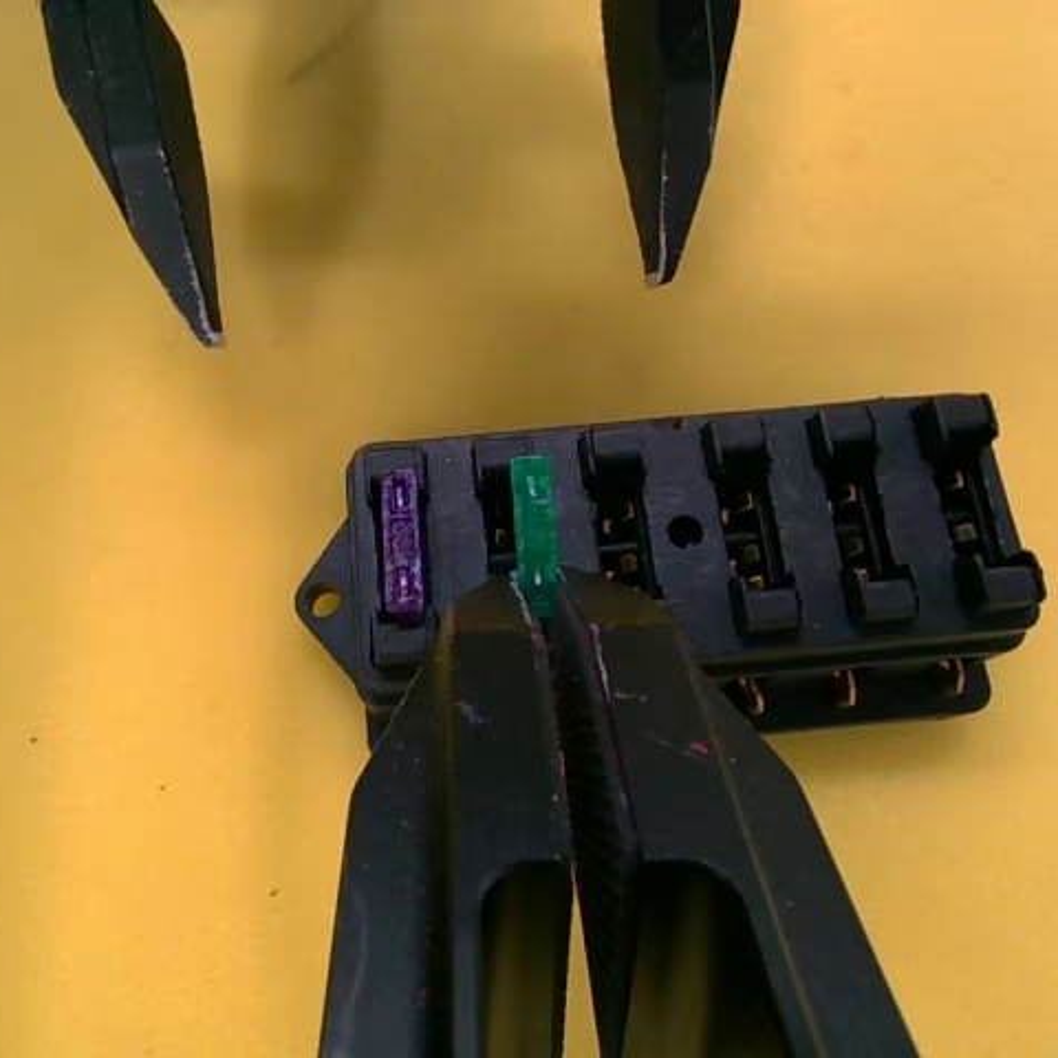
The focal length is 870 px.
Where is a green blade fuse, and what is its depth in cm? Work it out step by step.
Pixel: (532, 519)
Endpoints: (531, 456), (541, 619)
Span in pixels = sqrt((541 - 531)^2 + (619 - 456)^2) = 163 px
Real span ≈ 2.1 cm
Depth = focal length * real span / span in pixels = 870 * 2.1 / 163 = 11.2 cm
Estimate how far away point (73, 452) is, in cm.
15.1
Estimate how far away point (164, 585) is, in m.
0.143
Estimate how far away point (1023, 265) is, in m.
0.157
